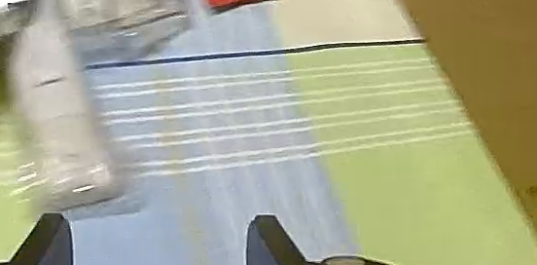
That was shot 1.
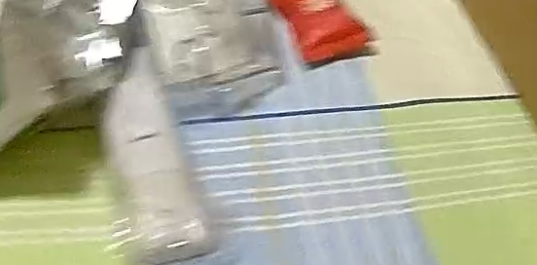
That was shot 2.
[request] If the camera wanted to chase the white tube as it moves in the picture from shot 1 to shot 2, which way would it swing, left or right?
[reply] right
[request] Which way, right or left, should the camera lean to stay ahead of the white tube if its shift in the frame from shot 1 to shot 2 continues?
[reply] right
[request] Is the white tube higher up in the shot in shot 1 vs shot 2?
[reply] yes
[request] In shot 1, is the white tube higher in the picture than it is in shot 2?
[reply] yes
